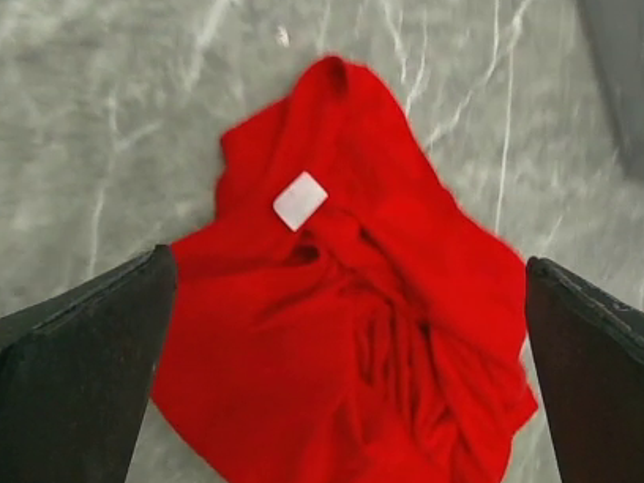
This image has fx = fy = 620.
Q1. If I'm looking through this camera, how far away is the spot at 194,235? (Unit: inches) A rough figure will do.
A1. 13 inches

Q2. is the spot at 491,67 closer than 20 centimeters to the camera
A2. No

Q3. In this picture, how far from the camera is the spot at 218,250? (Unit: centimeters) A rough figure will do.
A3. 32 centimeters

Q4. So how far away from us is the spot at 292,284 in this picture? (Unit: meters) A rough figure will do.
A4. 0.32 meters

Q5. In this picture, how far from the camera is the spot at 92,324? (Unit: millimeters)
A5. 111 millimeters

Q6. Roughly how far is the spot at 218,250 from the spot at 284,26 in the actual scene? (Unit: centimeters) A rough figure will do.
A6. 15 centimeters

